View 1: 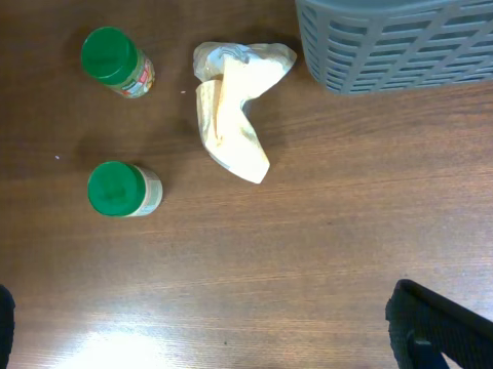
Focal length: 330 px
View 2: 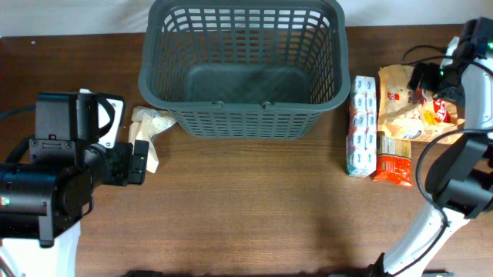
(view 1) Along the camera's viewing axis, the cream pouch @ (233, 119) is 0.382 metres out.
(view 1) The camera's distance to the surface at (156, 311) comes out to 0.446 metres.
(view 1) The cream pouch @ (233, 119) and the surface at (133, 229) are 0.214 metres apart.
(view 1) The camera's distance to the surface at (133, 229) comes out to 0.460 metres.
